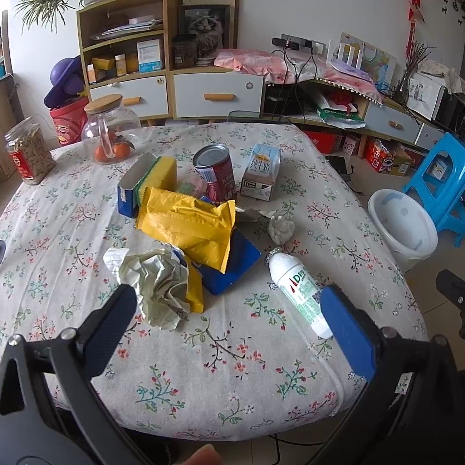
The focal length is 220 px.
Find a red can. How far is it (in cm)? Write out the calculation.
Pixel: (215, 172)
Endpoints: (200, 176), (232, 170)
Span in pixels = √((232 - 200)² + (176 - 170)²) = 33 px
Real span ≈ 4.2 cm
Depth = focal length · real span / span in pixels = 220 · 4.2 / 33 = 28.0 cm
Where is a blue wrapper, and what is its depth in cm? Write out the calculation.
Pixel: (236, 261)
Endpoints: (203, 286), (250, 241)
Span in pixels = √((250 - 203)² + (286 - 241)²) = 65 px
Real span ≈ 7.0 cm
Depth = focal length · real span / span in pixels = 220 · 7.0 / 65 = 23.7 cm
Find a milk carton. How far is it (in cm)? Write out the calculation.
Pixel: (260, 171)
Endpoints: (246, 167), (277, 177)
Span in pixels = √((277 - 246)² + (177 - 167)²) = 33 px
Real span ≈ 4.9 cm
Depth = focal length · real span / span in pixels = 220 · 4.9 / 33 = 32.7 cm
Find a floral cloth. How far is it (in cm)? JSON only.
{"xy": [56, 222], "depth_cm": 28.8}
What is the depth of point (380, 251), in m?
0.274
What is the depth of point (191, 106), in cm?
81.8
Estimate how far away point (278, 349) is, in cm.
19.2
